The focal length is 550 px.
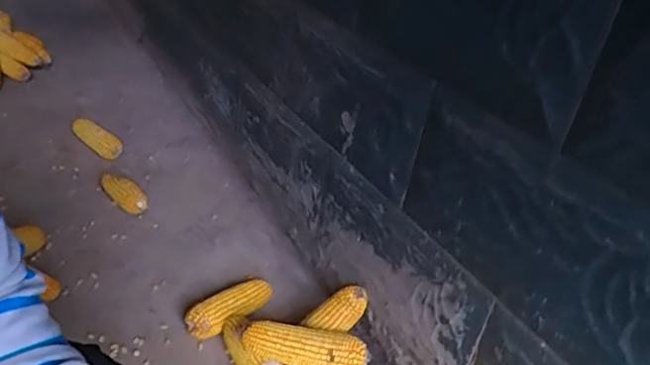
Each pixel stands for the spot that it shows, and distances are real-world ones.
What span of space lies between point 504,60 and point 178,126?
44.55 inches

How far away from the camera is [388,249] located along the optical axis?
0.816 m

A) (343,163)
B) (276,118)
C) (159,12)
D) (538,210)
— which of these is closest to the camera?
(538,210)

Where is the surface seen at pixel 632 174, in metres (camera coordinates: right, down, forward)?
(0.270, -0.007, 0.486)

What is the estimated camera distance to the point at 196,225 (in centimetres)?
121.8

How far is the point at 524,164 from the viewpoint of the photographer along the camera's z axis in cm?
58.8

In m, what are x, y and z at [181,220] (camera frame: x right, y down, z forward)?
(-0.321, 0.085, 1.243)

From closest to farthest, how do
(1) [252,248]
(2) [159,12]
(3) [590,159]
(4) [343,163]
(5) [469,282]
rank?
(3) [590,159], (5) [469,282], (4) [343,163], (1) [252,248], (2) [159,12]

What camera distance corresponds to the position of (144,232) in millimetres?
1156

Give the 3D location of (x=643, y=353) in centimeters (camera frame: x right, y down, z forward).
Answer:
(29.0, 15.6, 50.5)

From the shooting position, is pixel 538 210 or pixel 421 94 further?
pixel 421 94

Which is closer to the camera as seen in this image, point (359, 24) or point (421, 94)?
point (421, 94)

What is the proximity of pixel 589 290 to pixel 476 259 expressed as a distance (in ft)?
0.484

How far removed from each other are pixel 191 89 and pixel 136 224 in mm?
475

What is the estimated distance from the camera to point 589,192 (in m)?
0.526

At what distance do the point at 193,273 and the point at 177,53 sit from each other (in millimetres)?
717

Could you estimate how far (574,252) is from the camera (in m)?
0.550

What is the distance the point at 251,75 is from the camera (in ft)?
3.680

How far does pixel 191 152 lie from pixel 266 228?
15.65 inches

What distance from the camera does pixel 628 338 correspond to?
0.514m

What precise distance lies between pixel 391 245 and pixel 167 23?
1.063m

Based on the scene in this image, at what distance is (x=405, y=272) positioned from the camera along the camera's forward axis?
0.785 metres
